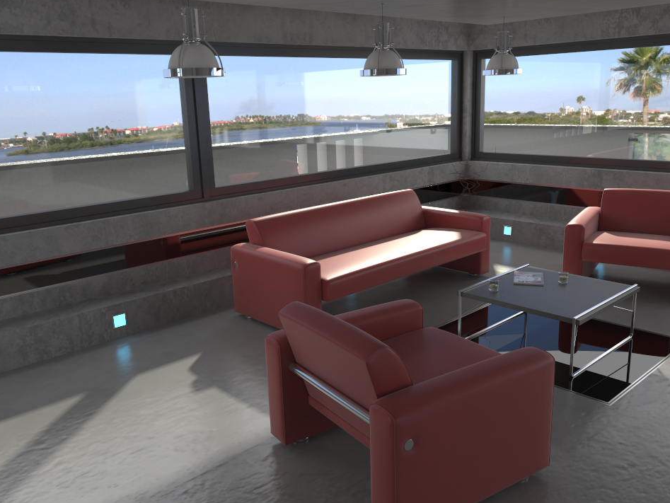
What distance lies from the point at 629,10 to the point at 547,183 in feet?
7.11

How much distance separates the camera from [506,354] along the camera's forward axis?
10.2 feet

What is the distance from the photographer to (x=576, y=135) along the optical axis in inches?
309

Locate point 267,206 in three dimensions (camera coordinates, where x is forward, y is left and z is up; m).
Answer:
(6.58, 0.71, 0.47)

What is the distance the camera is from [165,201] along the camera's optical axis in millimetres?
5857

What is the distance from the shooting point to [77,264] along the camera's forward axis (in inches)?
208

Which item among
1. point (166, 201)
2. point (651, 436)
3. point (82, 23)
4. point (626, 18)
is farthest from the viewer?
point (626, 18)

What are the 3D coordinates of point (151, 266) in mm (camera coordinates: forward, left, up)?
(5755, 1690, -136)

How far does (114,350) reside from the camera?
199 inches

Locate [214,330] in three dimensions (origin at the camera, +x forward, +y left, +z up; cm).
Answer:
(542, 104, -68)

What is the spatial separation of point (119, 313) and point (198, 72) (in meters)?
2.36

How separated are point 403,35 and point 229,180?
9.67 feet

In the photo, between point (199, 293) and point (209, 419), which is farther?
point (199, 293)

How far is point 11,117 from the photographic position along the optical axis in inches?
193

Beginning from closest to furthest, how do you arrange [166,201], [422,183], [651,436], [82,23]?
[651,436] → [82,23] → [166,201] → [422,183]

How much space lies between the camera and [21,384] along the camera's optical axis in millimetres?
4482

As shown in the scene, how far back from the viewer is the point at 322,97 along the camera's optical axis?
23.1ft

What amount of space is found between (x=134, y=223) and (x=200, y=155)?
94 centimetres

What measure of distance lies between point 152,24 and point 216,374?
3.07 meters

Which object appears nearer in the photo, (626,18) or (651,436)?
(651,436)

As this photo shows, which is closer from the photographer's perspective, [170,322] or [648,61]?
[170,322]

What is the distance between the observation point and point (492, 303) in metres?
4.68

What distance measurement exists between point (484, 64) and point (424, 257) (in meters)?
4.02
